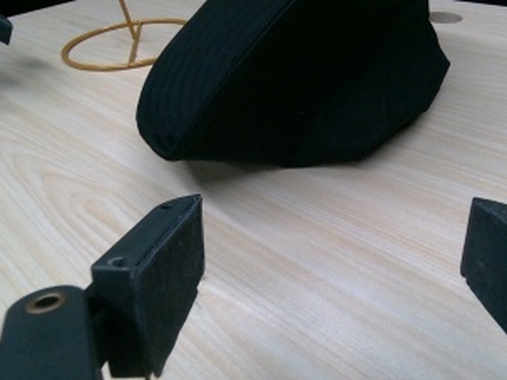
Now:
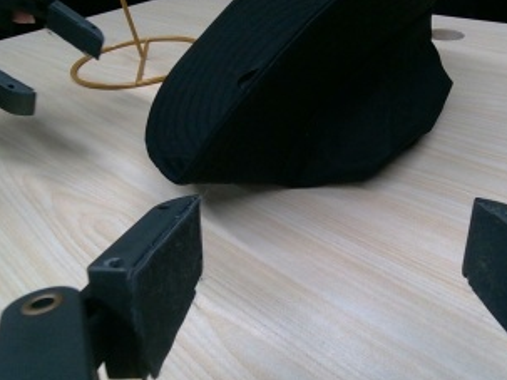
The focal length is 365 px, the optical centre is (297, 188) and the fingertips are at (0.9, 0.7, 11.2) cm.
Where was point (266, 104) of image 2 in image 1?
[258, 79]
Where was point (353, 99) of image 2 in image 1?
[348, 77]
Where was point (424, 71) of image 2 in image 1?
[420, 51]
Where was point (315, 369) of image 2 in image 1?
[308, 344]
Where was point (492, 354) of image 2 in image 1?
[486, 329]
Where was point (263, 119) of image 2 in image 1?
[255, 95]
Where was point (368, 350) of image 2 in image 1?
[362, 326]
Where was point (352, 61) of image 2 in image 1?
[346, 36]
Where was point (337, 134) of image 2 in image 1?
[331, 113]
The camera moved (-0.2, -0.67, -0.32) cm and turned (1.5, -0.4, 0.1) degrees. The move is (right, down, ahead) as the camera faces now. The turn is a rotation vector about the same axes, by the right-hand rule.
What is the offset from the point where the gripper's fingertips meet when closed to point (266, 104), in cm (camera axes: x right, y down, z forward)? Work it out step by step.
Same point in image 1: (258, 79)
Lens distortion: small
Without the rotation = (258, 79) rotated by (-1.5, 0.4, -0.1) degrees = (261, 89)
Shift in y = 89 − 104 = -15 px
Pixels from centre = 89 − 188 = -99 px
Depth = (focal length × move down − pixels from centre × move ahead) ÷ shift = (365 × (-0.67) − (-99) × (-0.32)) ÷ (-15) = (-244.55 − 31.68) ÷ (-15) = -276.23 ÷ (-15) = 18.4 cm
Right of the camera = (x − centre x) × depth ÷ focal length = (266 − 297) × 18.4 ÷ 365 = -1.6 cm
Down from the camera = (y − centre y) × depth ÷ focal length = (104 − 188) × 18.4 ÷ 365 = -4.2 cm
From the fingertips = (right, down, depth) − fingertips = (-1.6, -4.2, 18.4) − (0.9, 0.7, 11.2) = (-2.5, -4.9, 7.2) cm
Would the fingertips close on that exact spot? no
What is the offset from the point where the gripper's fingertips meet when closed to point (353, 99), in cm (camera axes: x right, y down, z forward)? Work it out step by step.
Same point in image 1: (348, 77)
Lens distortion: small
Without the rotation = (348, 77) rotated by (-1.5, 0.4, -0.1) degrees = (350, 87)
Shift in y = 87 − 99 = -12 px
Pixels from centre = 87 − 188 = -101 px
Depth = (focal length × move down − pixels from centre × move ahead) ÷ shift = (365 × (-0.67) − (-101) × (-0.32)) ÷ (-12) = (-244.55 − 32.32) ÷ (-12) = -276.87 ÷ (-12) = 23.1 cm
Right of the camera = (x − centre x) × depth ÷ focal length = (353 − 297) × 23.1 ÷ 365 = 3.5 cm
Down from the camera = (y − centre y) × depth ÷ focal length = (99 − 188) × 23.1 ÷ 365 = -5.6 cm
From the fingertips = (right, down, depth) − fingertips = (3.5, -5.6, 23.1) − (0.9, 0.7, 11.2) = (2.6, -6.3, 11.9) cm
Would the fingertips close on that exact spot? no
